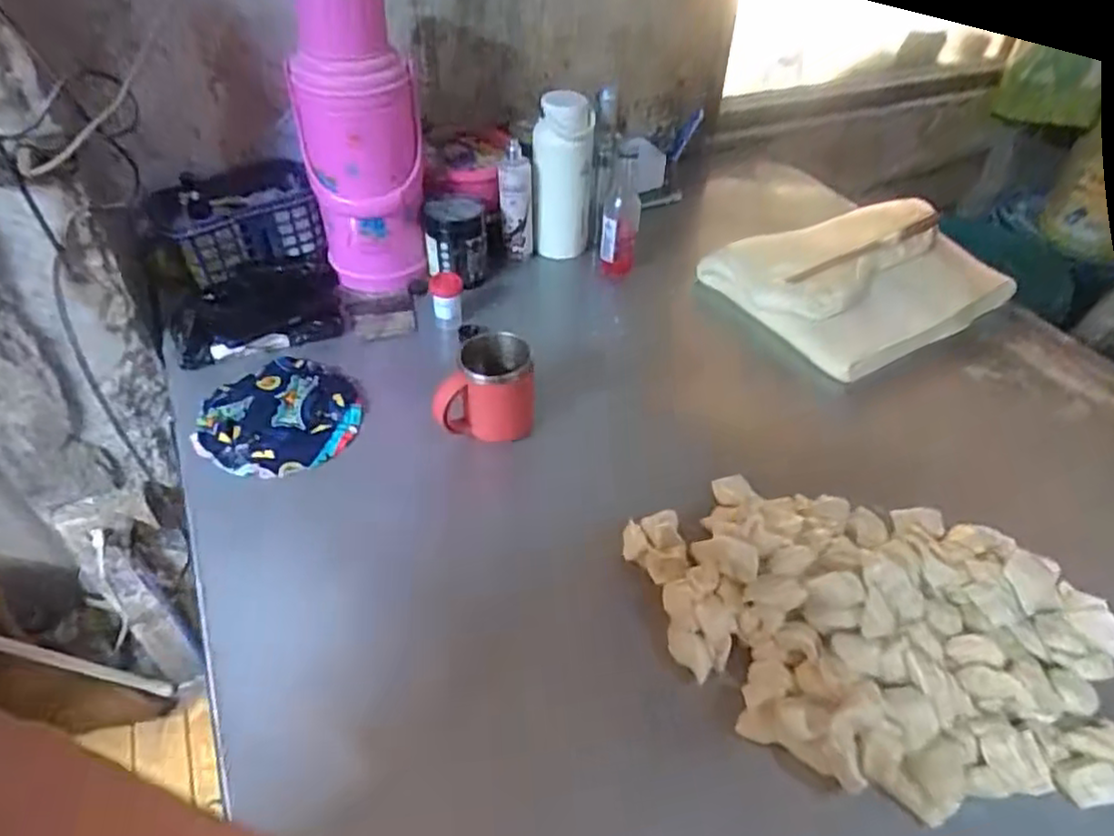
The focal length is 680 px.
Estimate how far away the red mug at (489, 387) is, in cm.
76.6
